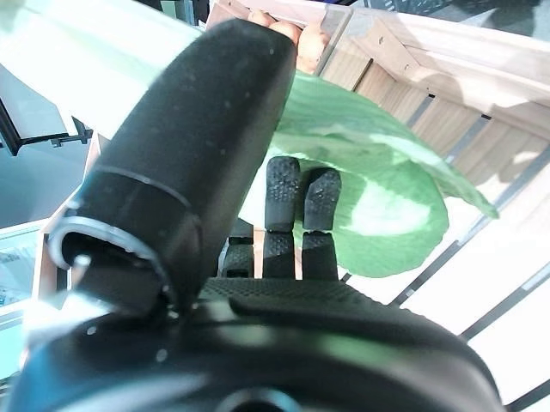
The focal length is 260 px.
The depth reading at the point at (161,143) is 59 mm.
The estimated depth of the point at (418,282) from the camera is 353 mm.
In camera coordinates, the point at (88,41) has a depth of 134 mm.
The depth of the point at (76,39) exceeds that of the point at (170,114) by 73 mm.
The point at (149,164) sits 56 mm from the camera.
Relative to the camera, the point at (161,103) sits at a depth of 63 mm.
